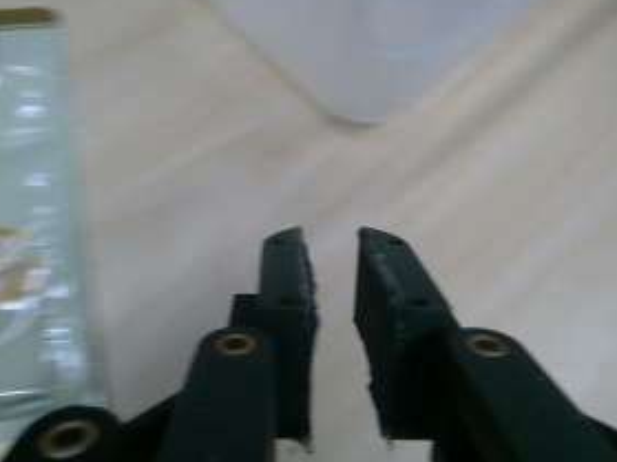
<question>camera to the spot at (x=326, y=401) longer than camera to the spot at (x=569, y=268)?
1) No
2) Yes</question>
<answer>1</answer>
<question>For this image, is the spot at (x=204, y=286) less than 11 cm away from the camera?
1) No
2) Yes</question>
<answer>1</answer>
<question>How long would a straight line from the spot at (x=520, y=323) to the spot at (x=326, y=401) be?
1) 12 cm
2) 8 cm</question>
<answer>2</answer>
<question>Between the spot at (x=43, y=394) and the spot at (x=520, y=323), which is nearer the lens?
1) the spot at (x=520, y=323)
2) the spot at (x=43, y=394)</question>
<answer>2</answer>
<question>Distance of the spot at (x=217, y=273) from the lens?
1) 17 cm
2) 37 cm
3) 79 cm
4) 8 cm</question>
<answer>1</answer>
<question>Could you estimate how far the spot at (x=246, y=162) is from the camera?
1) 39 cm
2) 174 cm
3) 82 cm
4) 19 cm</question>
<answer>4</answer>
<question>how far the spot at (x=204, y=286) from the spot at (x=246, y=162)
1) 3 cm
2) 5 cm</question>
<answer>2</answer>
